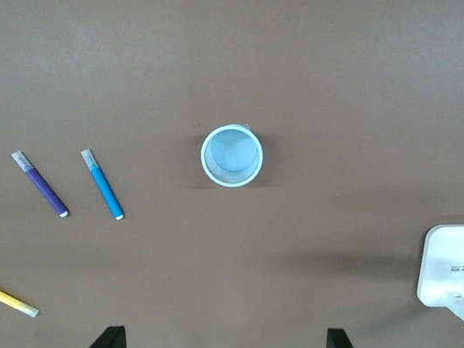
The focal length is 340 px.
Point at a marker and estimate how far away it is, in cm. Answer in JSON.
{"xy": [48, 193], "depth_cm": 60.1}
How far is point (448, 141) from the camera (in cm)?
58.7
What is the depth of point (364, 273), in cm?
66.3
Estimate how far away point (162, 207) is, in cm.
62.0
